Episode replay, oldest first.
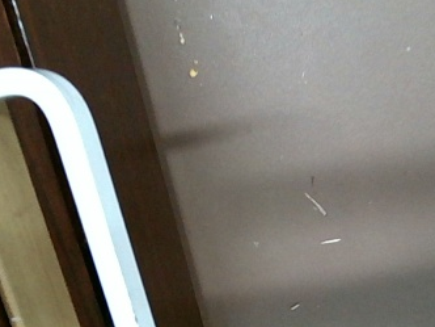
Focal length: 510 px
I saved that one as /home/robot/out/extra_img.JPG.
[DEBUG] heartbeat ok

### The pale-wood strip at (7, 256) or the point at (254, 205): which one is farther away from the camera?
The point at (254, 205)

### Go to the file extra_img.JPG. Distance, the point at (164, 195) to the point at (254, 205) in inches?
2.1 inches

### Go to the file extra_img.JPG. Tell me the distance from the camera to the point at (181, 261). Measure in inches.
11.5 inches

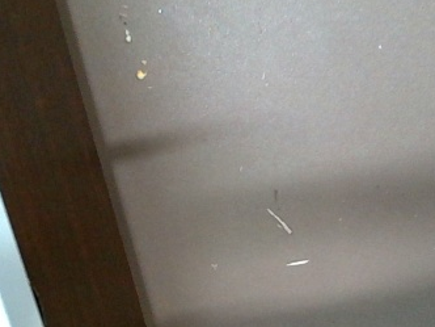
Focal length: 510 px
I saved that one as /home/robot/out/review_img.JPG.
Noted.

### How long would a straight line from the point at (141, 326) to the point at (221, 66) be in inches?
5.5 inches

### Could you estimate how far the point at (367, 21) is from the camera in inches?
9.2 inches

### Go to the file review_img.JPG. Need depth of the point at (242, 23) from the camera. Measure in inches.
9.6 inches

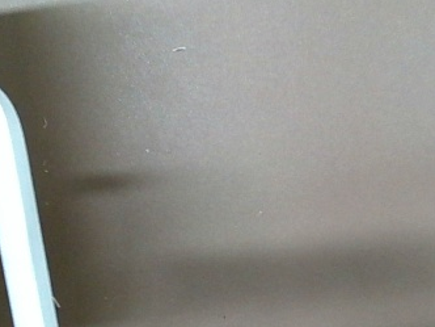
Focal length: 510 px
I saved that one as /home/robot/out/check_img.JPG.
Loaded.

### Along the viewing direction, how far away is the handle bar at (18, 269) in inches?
4.9 inches

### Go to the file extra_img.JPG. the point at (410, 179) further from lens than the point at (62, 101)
Yes

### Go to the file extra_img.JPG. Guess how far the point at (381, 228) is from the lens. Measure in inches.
11.0 inches

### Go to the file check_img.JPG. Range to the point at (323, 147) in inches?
10.8 inches

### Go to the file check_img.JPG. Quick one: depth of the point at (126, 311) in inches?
10.8 inches

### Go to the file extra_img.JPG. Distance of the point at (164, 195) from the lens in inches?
11.5 inches

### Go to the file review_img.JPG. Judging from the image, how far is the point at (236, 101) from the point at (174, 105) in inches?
1.2 inches

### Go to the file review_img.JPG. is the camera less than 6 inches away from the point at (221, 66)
No

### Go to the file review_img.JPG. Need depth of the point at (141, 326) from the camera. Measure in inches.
10.3 inches

